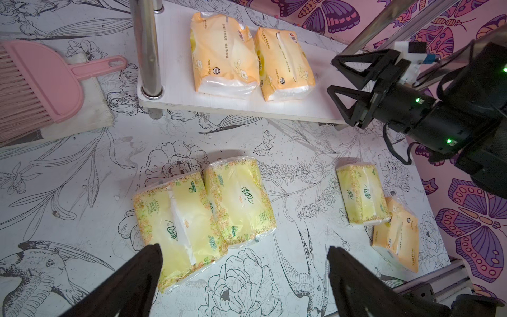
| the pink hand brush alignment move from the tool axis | Left: 29.1 centimetres, up: 5.1 centimetres |
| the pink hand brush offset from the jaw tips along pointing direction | 20.2 centimetres |
